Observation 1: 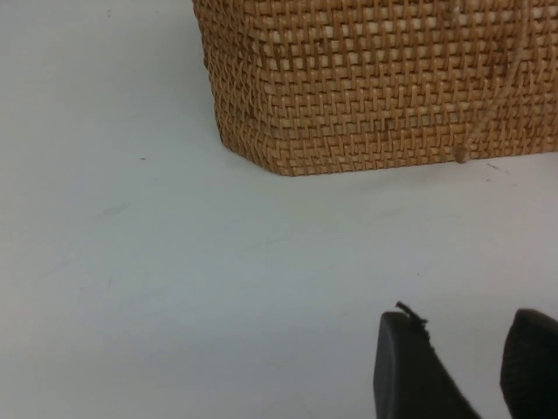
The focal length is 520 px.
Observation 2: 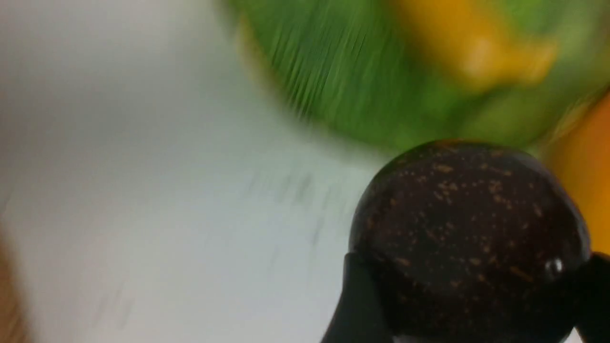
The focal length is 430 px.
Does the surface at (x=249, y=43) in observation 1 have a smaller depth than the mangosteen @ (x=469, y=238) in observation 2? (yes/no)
No.

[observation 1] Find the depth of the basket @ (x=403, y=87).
29.3 centimeters.

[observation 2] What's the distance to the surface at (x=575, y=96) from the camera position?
23.6 centimeters.

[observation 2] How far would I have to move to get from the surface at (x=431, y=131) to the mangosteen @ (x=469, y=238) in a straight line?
15.5 centimeters.

